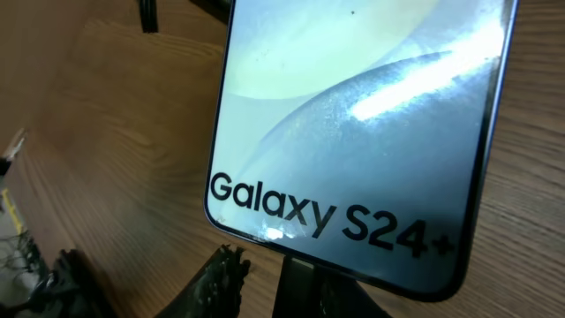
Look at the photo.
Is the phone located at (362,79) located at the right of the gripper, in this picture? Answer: Yes.
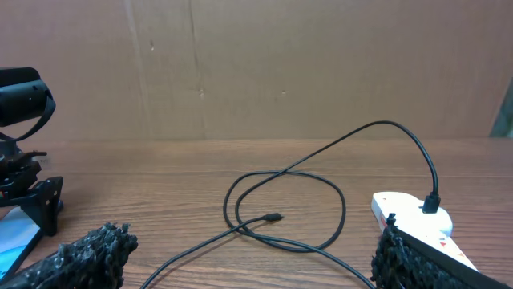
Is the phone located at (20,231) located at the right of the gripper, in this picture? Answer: No.
